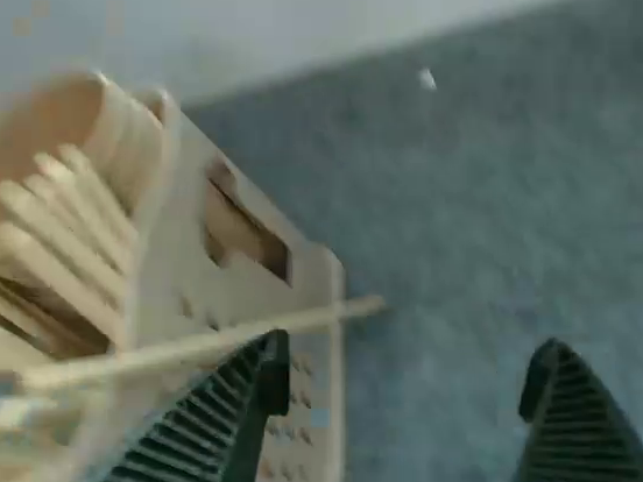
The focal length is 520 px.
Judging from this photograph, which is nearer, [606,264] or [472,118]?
[606,264]

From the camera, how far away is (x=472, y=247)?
31.7 cm

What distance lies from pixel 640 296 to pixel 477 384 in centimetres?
9.0

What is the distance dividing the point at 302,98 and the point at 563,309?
0.310 m

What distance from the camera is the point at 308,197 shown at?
0.414 m

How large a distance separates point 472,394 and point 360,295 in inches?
3.81

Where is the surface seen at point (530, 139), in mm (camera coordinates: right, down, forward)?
(138, -67, 346)

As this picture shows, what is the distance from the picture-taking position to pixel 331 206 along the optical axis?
0.395 meters

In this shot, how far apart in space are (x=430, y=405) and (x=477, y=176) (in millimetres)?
156

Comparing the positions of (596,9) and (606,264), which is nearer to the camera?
(606,264)

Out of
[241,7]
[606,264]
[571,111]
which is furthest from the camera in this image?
[241,7]

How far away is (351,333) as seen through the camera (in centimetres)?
32.5

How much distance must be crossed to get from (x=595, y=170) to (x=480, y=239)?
7.7 cm

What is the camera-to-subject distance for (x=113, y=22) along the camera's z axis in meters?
0.427

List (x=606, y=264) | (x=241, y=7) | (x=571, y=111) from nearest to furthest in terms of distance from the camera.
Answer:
(x=606, y=264) → (x=571, y=111) → (x=241, y=7)

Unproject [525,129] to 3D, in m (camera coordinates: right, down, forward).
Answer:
(0.137, -0.075, 0.353)

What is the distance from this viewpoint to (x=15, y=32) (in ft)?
1.438

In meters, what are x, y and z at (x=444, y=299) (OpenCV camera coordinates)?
(0.072, 0.034, 0.305)

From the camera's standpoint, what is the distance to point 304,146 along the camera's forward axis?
17.79 inches

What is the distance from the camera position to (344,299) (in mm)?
342

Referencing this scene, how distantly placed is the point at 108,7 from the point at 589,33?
359 millimetres

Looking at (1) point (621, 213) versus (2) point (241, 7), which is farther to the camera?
(2) point (241, 7)

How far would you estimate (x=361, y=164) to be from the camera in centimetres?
40.8
